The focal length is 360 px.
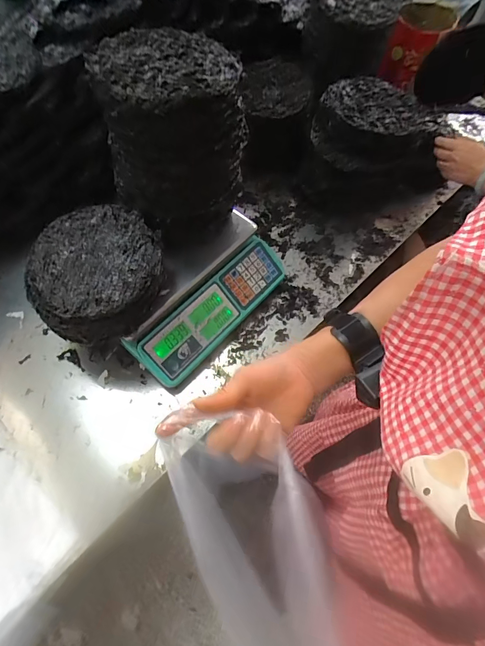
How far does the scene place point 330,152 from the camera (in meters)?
0.73

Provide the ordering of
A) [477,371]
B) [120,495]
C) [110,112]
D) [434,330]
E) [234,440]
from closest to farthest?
[477,371] → [434,330] → [234,440] → [110,112] → [120,495]

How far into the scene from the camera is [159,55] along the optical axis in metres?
0.49

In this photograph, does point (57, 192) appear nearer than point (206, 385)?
No

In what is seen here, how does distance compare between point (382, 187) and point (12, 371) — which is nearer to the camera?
point (12, 371)

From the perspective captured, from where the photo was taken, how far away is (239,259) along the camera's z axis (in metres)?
0.68

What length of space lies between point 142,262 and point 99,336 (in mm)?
129

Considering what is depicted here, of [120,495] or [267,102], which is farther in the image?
[267,102]

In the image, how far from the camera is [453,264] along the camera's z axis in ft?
0.73

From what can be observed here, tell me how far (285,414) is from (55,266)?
415 mm

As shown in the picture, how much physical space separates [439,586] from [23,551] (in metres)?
0.54

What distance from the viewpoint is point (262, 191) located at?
0.88m

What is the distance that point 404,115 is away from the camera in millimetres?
699

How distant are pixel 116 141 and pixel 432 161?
27.99 inches

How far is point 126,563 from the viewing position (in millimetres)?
1045

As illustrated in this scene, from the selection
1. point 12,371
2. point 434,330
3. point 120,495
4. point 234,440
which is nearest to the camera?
point 434,330

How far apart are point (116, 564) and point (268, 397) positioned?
101.6cm

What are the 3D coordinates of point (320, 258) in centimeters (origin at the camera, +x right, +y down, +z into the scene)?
(17.1, -14.1, 79.0)

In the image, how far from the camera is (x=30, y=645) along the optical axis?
509 millimetres

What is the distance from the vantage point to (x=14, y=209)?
2.355ft

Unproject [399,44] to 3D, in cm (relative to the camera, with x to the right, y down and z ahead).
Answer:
(38.9, -69.3, 89.5)

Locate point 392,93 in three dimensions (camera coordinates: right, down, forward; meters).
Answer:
(0.303, -0.464, 0.728)

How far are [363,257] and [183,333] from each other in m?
0.44
